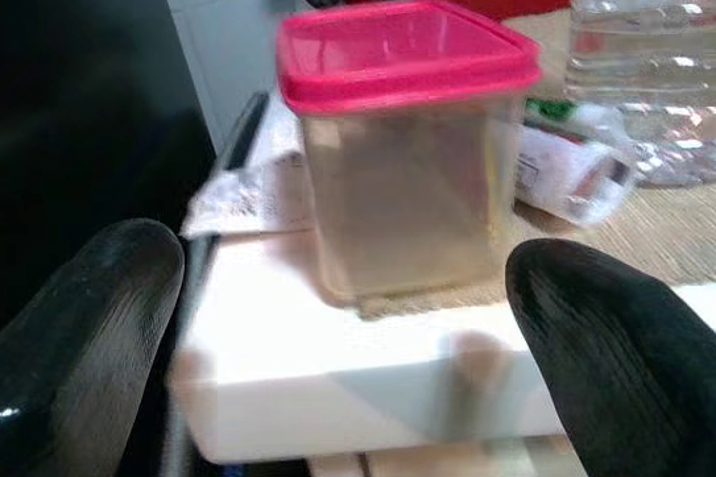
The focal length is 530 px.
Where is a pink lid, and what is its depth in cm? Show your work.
Pixel: (476, 53)
Opposite edges: (279, 67), (528, 39)
Size in pixels = √((528 - 279)² + (67 - 39)²) = 251 px
Actual size ≈ 6.3 cm
Distance = focal length × actual size / size in pixels = 530 × 6.3 / 251 = 13.3 cm
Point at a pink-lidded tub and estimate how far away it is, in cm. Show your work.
Pixel: (405, 90)
Opposite edges: (308, 159), (517, 129)
Size in pixels = √((517 - 308)² + (159 - 129)²) = 211 px
Actual size ≈ 5.4 cm
Distance = focal length × actual size / size in pixels = 530 × 5.4 / 211 = 13.6 cm
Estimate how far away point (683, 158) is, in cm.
15.6
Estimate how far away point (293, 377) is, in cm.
14.7
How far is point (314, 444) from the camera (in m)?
0.159
